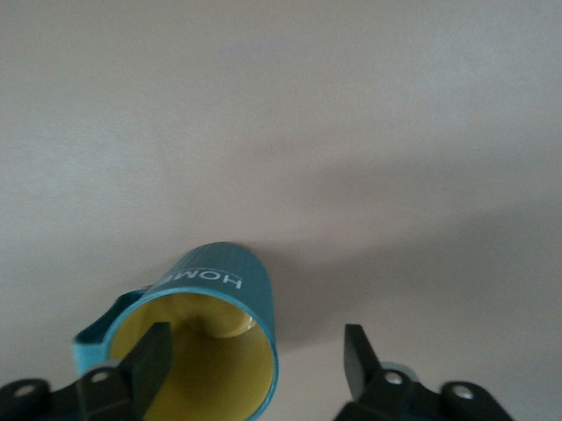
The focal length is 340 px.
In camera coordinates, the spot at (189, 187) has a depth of 24 centimeters.
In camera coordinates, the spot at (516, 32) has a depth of 23 centimeters.
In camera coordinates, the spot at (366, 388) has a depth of 10 centimeters.
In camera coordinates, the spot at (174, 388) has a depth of 19 centimeters.
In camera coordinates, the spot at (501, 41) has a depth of 23 centimeters.
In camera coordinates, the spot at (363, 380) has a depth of 11 centimeters.
